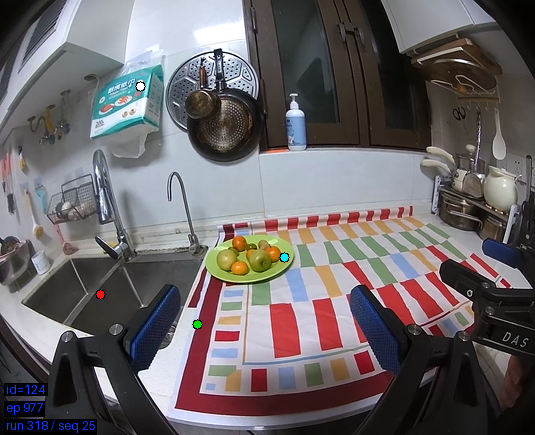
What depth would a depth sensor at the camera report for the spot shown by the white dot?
40.4 cm
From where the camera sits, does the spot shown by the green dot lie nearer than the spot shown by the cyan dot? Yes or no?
Yes
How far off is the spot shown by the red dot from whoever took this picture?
42.9 cm
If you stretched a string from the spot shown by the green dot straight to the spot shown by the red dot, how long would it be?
36.7 cm
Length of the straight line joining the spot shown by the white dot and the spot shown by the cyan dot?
63.3 cm
